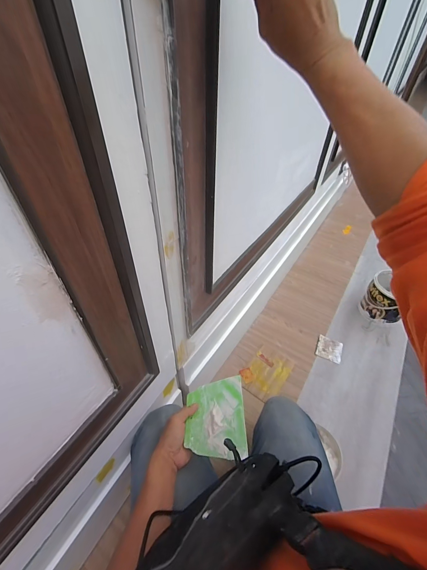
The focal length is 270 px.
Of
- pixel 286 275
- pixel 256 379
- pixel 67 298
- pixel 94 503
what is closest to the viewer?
pixel 67 298

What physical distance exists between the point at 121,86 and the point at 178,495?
0.643m

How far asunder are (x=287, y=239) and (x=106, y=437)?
1023 millimetres

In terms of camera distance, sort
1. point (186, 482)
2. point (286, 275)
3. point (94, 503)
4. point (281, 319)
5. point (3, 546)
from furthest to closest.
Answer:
point (286, 275) > point (281, 319) > point (94, 503) > point (186, 482) > point (3, 546)

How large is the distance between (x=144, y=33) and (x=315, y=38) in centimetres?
17.7

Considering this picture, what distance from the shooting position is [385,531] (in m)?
0.192

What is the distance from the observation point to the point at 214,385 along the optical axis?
0.626 m

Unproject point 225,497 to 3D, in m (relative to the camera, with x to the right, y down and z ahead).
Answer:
(0.016, 0.274, 0.341)

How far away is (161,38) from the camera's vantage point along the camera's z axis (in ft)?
0.913

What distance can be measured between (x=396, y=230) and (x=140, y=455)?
628 mm

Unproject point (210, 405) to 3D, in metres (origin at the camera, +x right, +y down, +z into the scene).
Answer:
(-0.007, 0.268, 0.588)

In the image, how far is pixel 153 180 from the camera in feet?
1.174

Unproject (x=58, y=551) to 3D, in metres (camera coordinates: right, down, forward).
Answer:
(-0.316, 0.544, 0.541)

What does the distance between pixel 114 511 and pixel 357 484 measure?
0.712 m

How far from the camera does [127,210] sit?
335 millimetres

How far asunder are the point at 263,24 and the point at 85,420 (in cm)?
60.0

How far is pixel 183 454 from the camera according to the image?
0.532m

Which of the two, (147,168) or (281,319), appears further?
(281,319)

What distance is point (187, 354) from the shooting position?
73.7 centimetres

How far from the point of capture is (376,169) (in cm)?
27.9

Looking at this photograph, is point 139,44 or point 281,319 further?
point 281,319

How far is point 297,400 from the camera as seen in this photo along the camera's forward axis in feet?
3.164

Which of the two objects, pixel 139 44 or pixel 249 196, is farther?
pixel 249 196
